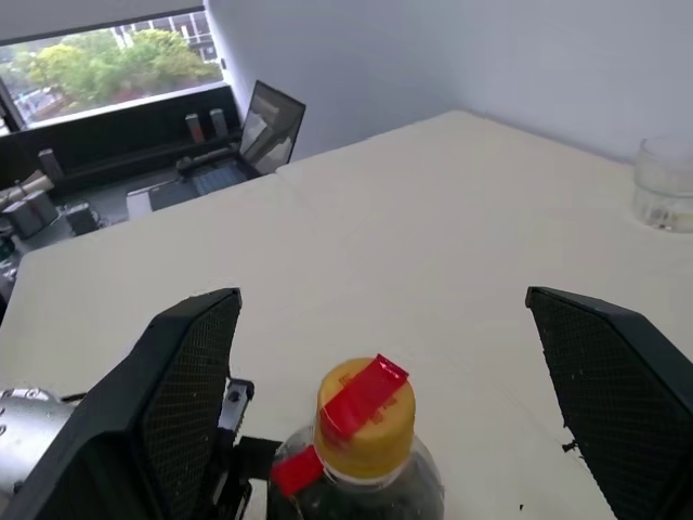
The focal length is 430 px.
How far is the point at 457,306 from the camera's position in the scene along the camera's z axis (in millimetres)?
386

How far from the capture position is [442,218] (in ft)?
1.662

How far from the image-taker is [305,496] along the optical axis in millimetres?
141

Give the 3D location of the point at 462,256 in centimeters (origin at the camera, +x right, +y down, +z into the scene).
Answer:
(12.8, -0.3, 44.3)

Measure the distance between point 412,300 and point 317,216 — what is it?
20.7 cm

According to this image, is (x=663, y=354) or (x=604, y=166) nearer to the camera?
(x=663, y=354)

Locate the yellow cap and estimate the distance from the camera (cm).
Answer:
(365, 418), 12.2 cm

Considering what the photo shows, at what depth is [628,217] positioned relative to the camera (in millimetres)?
451

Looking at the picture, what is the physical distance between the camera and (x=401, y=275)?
433 millimetres

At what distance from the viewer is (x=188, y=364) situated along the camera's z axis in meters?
0.071

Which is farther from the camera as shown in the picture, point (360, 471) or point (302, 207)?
point (302, 207)

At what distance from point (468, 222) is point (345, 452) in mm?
405

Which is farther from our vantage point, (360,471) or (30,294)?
(30,294)

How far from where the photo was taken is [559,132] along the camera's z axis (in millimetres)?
616

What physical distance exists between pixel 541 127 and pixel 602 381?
660 mm

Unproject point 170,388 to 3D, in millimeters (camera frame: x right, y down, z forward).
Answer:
(-25, 19, 64)

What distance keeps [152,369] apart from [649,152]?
0.511m

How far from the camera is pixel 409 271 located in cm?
43.6
